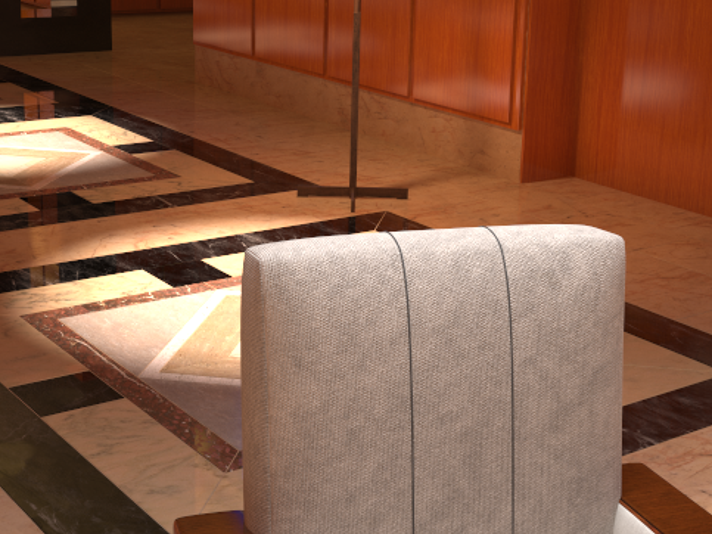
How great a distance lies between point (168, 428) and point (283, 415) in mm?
1820

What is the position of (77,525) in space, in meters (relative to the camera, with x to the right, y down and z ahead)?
(-0.62, 0.58, 3.00)

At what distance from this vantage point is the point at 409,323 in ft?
5.73

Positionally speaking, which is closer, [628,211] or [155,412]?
[155,412]

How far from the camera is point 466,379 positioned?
1.77 m

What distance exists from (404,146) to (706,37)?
1.91 m

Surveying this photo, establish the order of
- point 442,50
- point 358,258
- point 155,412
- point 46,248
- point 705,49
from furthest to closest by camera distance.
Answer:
point 442,50, point 705,49, point 46,248, point 155,412, point 358,258

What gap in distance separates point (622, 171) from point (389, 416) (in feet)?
15.0

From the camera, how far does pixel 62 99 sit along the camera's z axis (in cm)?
802

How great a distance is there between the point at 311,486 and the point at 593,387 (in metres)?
0.42

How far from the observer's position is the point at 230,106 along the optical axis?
7.94 metres

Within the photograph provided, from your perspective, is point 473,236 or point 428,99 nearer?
point 473,236

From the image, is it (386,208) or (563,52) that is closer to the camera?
(386,208)

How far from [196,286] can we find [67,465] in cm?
142

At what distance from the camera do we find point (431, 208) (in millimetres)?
5735

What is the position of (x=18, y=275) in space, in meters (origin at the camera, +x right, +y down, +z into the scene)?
(-1.20, 0.03, 4.71)

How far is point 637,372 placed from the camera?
12.9 ft

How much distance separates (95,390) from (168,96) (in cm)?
472

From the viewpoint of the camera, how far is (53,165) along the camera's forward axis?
633cm

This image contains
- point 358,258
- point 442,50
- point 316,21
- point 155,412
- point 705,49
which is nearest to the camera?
point 358,258

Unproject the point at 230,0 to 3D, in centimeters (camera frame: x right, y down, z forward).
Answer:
(-78, -167, 815)

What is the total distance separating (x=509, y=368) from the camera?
1.79 metres

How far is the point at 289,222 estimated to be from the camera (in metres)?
5.47
